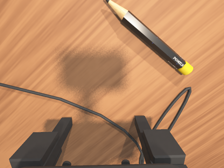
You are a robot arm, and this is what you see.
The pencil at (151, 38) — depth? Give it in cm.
10.1 cm
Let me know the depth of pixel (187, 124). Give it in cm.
13.5 cm
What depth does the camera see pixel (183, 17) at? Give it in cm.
10.6 cm
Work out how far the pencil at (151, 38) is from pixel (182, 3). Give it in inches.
1.6 in
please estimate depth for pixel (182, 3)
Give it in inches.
4.1 in
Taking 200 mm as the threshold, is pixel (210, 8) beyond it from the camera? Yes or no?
No
